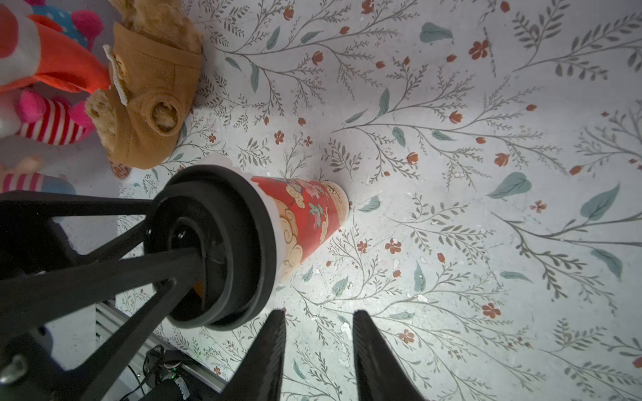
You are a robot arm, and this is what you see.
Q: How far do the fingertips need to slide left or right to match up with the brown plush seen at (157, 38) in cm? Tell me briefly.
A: My estimate is 21.5 centimeters to the left.
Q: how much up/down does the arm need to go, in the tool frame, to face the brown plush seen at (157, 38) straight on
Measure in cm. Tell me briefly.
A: That's 13.0 centimeters up, gripper frame.
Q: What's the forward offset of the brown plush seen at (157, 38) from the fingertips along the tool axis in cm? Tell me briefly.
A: 28.5 centimeters more.
